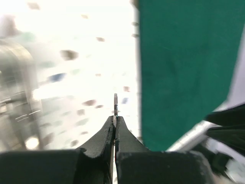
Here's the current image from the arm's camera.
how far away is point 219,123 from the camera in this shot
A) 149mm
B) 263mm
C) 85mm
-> B
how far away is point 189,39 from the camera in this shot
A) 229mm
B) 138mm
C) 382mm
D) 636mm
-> C
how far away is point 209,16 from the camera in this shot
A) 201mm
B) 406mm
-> B
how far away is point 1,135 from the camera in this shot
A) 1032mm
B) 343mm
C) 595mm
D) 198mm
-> D
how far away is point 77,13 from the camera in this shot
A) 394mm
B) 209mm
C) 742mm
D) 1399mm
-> B
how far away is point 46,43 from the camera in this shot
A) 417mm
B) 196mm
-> B
